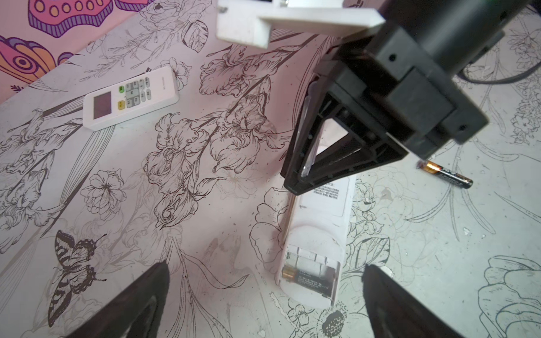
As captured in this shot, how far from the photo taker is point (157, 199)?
23.5 centimetres

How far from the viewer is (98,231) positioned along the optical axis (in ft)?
0.750

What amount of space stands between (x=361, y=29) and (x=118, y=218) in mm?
288

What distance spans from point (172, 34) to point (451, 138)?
38.6 centimetres

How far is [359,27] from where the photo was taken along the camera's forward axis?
9.5cm

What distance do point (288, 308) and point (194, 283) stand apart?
97 mm

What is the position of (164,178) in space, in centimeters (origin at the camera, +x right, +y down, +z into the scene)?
(-13.1, 1.1, 24.3)

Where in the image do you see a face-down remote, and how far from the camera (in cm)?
(316, 235), 19.2 cm

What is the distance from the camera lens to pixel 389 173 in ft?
0.735

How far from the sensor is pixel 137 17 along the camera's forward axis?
0.339m

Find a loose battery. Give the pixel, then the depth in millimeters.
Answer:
(445, 174), 211 millimeters

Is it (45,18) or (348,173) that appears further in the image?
(45,18)

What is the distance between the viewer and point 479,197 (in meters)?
0.211

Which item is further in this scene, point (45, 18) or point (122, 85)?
point (45, 18)

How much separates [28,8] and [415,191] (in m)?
0.581

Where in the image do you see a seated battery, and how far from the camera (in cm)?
[304,276], 18.4 cm

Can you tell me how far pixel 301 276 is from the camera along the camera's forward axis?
0.605 ft

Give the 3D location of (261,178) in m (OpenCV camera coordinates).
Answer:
(-0.012, 0.010, 0.234)

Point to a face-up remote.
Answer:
(131, 97)

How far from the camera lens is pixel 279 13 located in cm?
9.7

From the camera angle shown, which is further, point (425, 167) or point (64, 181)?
point (64, 181)
